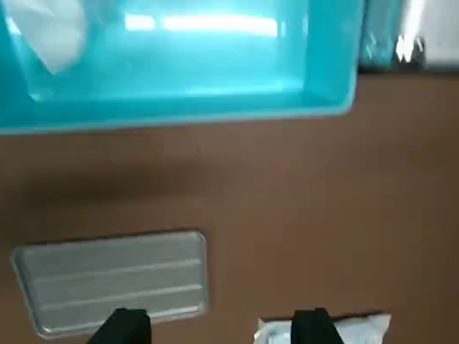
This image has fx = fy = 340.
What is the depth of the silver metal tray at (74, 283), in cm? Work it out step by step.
True size ≈ 23.3 cm
Opposite edges: (24, 293), (206, 276)
Size in the image = sqrt((206 - 24)^2 + (293 - 276)^2) = 183 px
Distance = focal length * true size / size in the image = 340 * 23.3 / 183 = 43.3 cm
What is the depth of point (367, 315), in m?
0.589
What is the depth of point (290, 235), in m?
0.480
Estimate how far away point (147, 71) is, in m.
0.352
